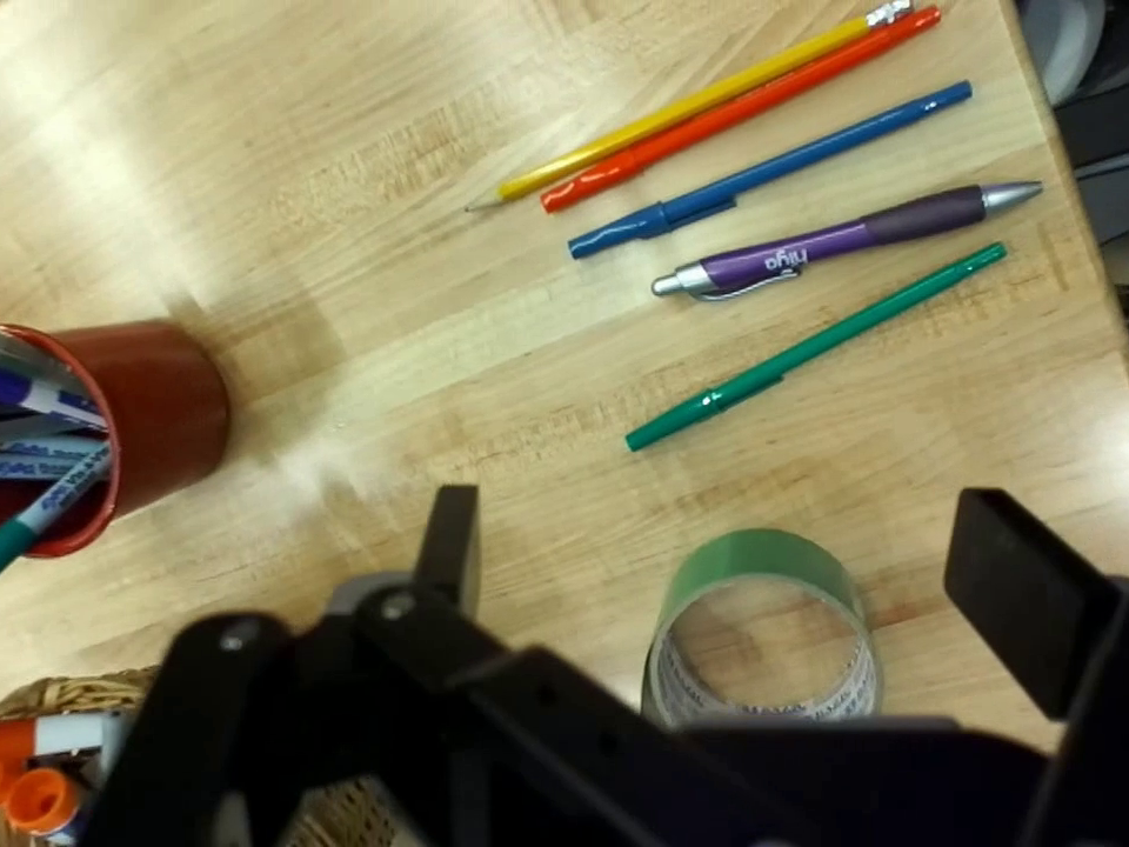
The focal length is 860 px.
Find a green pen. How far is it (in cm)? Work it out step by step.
Position in the image: (817, 345)
Edges: (627, 445), (1005, 249)
Apparent size = √((1005 - 627)² + (445 - 249)²) = 426 px
Real size ≈ 15.4 cm
Distance = focal length · real size / apparent size = 860 · 15.4 / 426 = 31.1 cm
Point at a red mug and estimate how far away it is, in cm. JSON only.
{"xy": [171, 407], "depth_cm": 35.0}
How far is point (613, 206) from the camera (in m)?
0.338
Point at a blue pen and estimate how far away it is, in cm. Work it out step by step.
Position in the image: (770, 172)
Edges: (572, 253), (970, 94)
Apparent size = √((970 - 572)² + (253 - 94)²) = 429 px
Real size ≈ 15.0 cm
Distance = focal length · real size / apparent size = 860 · 15.0 / 429 = 30.1 cm
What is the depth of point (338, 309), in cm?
37.4
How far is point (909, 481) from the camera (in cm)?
33.4
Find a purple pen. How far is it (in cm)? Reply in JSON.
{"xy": [847, 239], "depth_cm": 31.1}
